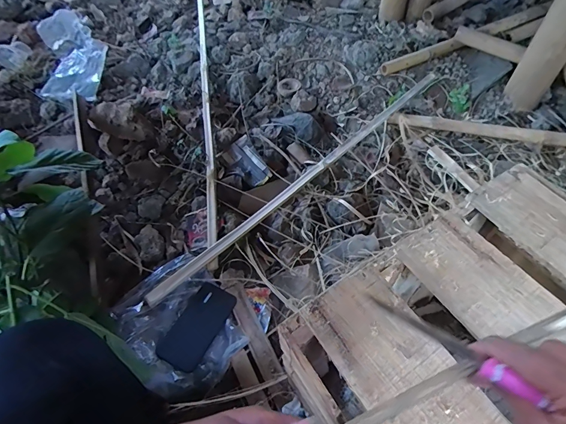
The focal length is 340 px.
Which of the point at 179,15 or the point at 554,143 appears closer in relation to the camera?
the point at 554,143

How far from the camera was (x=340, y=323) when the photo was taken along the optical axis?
0.318m

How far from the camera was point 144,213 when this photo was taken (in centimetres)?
80.9

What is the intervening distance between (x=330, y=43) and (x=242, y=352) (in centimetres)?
95.0

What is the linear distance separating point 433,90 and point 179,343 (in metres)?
0.910

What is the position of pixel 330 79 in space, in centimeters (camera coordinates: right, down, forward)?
(14.3, -39.5, 103.2)

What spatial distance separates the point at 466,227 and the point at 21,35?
1405 millimetres

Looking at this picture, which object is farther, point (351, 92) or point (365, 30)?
point (365, 30)

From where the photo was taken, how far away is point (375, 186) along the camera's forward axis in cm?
85.5

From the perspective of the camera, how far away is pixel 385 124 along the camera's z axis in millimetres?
930

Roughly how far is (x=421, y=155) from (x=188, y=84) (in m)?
0.682

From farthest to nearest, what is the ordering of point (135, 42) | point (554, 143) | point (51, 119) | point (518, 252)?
point (135, 42) → point (51, 119) → point (554, 143) → point (518, 252)

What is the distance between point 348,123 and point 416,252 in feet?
2.153

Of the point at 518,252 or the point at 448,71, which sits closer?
the point at 518,252

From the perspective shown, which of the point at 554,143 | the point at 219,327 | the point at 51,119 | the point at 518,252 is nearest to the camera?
the point at 518,252

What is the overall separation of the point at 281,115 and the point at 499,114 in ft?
2.005

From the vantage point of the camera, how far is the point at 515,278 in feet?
1.101

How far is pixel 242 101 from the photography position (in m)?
0.981

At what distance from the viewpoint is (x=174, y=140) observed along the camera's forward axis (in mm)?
916

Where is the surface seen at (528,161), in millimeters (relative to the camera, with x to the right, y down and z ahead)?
(626, -130, 859)

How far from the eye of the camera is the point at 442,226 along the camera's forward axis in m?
0.377

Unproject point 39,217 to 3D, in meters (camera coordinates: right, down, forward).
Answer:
(-0.423, 0.011, 0.616)

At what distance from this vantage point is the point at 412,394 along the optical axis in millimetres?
241
